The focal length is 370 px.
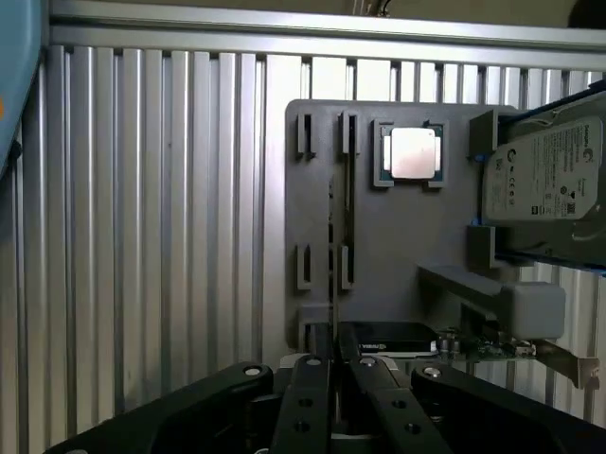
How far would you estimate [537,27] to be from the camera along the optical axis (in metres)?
0.33

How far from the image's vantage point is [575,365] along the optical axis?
215 mm

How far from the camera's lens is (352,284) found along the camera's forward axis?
0.31m

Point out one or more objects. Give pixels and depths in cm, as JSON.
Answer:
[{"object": "tray", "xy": [398, 235], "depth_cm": 32.0}, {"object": "ram", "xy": [349, 200], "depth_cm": 31.6}]

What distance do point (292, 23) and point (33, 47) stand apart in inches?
7.66

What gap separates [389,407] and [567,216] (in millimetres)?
208

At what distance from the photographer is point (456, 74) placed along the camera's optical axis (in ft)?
1.07

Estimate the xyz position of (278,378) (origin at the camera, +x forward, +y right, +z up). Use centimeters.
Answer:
(10.9, -0.7, -4.3)

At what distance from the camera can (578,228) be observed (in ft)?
0.71

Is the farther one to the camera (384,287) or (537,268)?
(537,268)

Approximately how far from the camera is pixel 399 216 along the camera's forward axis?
0.32 m

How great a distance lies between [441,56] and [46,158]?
0.35m

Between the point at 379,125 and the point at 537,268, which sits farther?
the point at 537,268

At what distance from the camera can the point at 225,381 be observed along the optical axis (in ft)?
0.32

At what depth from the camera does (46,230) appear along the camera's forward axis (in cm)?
30.8

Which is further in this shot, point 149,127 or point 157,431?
point 149,127

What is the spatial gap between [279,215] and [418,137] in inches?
5.15

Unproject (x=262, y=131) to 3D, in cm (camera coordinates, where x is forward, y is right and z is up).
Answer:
(31.9, -3.4, 8.5)
